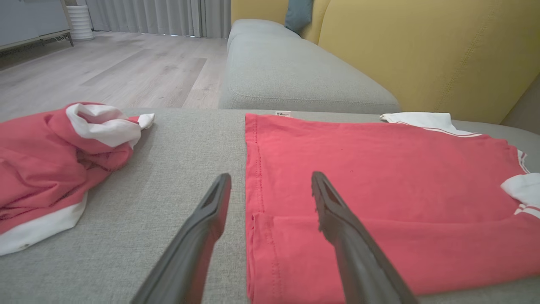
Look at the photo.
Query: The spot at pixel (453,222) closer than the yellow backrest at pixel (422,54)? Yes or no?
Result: yes
